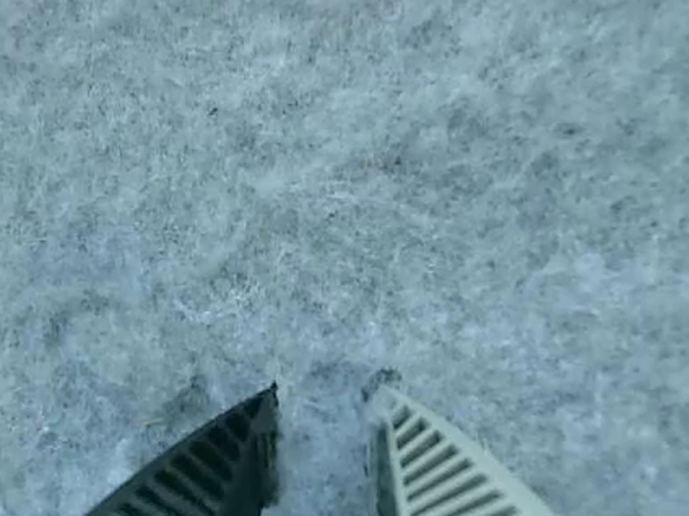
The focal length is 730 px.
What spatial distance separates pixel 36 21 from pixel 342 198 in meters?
0.082

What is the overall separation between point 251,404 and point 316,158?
0.046 meters

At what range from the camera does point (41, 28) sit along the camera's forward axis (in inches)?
6.20

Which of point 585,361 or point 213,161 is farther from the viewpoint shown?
point 213,161

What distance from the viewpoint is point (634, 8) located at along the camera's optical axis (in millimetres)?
116

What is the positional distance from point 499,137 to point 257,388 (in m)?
0.062

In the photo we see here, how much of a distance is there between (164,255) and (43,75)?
1.97 inches

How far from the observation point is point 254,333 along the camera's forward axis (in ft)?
0.445

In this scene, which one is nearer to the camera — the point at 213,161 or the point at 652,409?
the point at 652,409

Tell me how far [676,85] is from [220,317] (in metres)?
0.085

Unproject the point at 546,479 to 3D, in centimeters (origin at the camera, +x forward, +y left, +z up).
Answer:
(11.6, -3.2, -3.5)

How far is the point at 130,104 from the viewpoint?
14.8cm

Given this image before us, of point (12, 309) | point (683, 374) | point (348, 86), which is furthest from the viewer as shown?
point (12, 309)

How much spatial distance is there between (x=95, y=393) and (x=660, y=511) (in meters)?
0.106

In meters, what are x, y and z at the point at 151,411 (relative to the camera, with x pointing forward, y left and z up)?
(0.143, 0.038, -0.030)

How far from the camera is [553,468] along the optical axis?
4.57 inches

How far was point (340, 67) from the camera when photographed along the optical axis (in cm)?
13.2

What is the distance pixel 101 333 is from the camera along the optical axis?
14.8 centimetres

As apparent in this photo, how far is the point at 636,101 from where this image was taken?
4.53 inches

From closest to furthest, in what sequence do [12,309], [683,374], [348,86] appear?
[683,374] → [348,86] → [12,309]

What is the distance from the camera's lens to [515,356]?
119mm

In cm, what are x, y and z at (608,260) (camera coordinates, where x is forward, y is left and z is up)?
(11.5, -4.0, 0.0)

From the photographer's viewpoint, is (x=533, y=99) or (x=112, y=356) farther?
(x=112, y=356)
